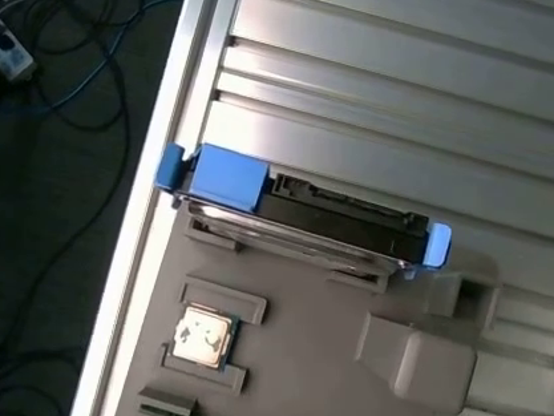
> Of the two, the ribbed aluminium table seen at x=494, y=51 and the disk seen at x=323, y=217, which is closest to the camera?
The disk
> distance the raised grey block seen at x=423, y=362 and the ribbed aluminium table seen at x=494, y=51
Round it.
10 in
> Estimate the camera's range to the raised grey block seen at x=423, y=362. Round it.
8 in
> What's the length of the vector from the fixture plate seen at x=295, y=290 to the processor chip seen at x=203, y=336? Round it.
3 in
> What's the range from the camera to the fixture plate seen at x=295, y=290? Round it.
14 in
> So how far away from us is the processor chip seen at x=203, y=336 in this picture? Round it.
13 in
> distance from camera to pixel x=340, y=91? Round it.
15 in
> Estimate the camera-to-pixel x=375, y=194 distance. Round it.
14 in
